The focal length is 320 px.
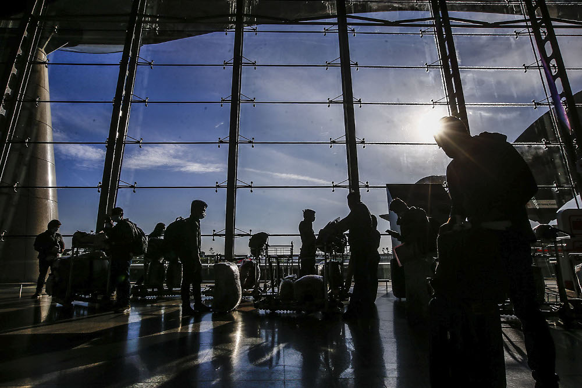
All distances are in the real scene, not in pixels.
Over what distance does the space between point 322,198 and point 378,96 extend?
3.04 metres

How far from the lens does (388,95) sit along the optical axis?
8.20 m

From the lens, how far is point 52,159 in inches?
313

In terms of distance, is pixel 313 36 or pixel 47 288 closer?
pixel 47 288

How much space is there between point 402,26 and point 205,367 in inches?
390

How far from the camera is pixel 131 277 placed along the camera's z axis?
7.50 metres

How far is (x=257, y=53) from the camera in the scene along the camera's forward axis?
330 inches

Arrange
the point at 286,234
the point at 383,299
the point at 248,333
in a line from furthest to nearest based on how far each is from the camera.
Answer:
the point at 286,234
the point at 383,299
the point at 248,333

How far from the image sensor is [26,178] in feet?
24.8

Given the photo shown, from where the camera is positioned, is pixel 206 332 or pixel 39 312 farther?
pixel 39 312

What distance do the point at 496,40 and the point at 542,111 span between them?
8.28 ft

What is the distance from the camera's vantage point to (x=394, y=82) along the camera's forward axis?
332 inches

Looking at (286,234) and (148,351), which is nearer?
(148,351)

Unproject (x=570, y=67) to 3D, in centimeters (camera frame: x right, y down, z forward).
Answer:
(741, -337, 838)

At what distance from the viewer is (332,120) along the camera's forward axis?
7.82m

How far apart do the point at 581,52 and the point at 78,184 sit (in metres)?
13.6

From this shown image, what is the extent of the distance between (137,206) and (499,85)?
9.76 metres

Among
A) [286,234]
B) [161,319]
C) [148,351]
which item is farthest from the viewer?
[286,234]

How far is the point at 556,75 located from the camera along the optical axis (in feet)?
26.4

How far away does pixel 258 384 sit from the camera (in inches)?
61.0

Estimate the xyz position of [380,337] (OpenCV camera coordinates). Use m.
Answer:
(0.72, 1.15, 2.53)

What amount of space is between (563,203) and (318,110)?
20.8ft

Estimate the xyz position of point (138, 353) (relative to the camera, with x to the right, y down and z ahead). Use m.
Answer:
(-0.99, 1.04, 2.06)
